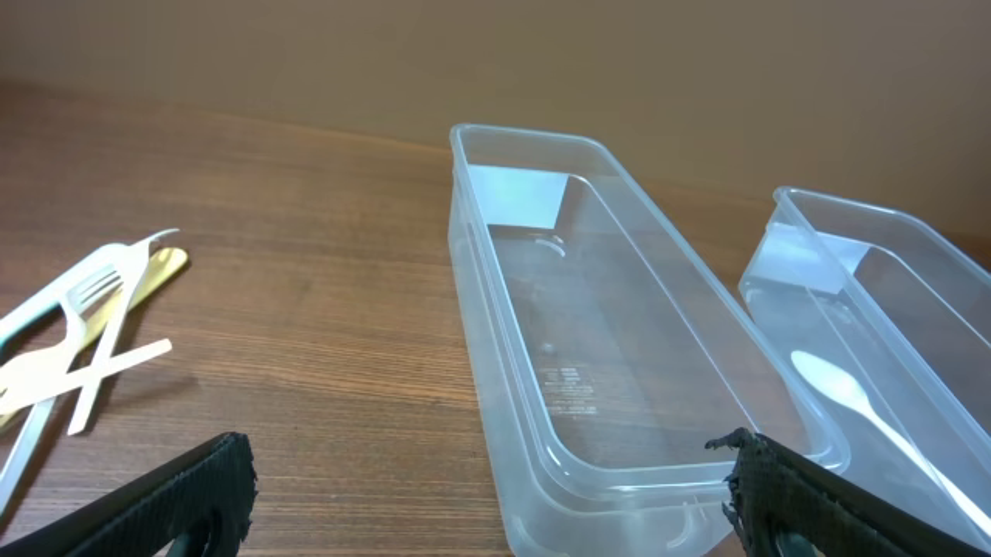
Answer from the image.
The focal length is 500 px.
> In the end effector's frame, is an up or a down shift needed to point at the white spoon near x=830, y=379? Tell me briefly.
You'd move down.
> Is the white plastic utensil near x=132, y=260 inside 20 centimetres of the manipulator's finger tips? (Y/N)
N
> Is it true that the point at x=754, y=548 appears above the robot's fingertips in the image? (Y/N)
N.
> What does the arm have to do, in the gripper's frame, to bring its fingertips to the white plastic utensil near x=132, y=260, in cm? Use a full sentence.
Move 23.9 centimetres to the left, 6.0 centimetres down and 22.8 centimetres forward.
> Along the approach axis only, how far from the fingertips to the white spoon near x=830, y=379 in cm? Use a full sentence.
Ignoring sideways offset, the white spoon near x=830, y=379 is ahead of the fingertips along the approach axis by 23.6 centimetres.
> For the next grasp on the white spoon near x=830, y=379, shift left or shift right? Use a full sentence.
The lateral correction needed for the white spoon near x=830, y=379 is to the right.
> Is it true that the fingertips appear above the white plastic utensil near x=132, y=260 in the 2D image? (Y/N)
N.
